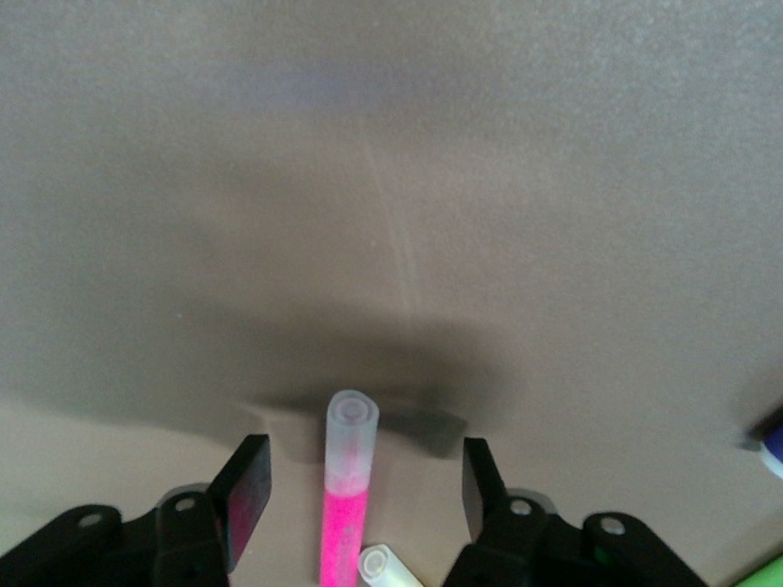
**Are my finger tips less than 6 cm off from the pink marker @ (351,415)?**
yes

